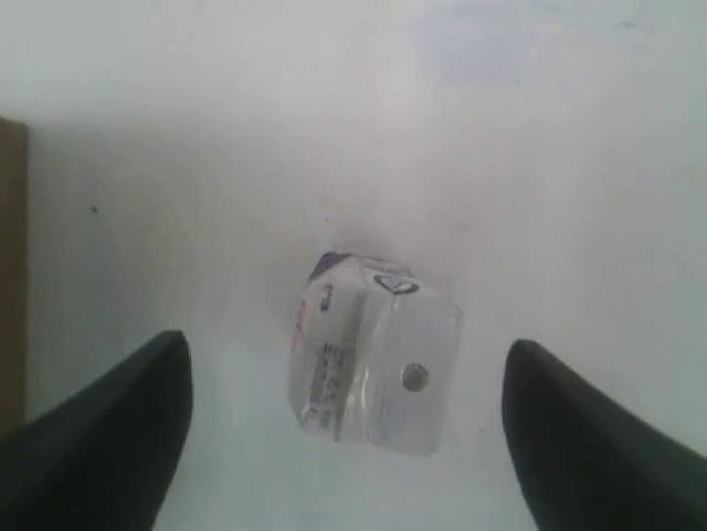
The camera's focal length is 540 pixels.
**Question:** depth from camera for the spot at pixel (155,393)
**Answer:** Approx. 0.092 metres

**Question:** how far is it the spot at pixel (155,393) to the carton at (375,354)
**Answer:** Approx. 0.071 metres

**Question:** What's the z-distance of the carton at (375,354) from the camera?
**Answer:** Approx. 0.151 metres

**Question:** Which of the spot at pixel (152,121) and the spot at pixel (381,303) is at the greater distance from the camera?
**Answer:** The spot at pixel (152,121)

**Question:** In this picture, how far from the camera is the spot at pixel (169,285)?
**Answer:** Approx. 0.257 metres

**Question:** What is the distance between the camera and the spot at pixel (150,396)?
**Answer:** Approx. 0.091 metres

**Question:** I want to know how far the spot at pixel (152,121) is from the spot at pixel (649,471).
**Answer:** Approx. 0.242 metres

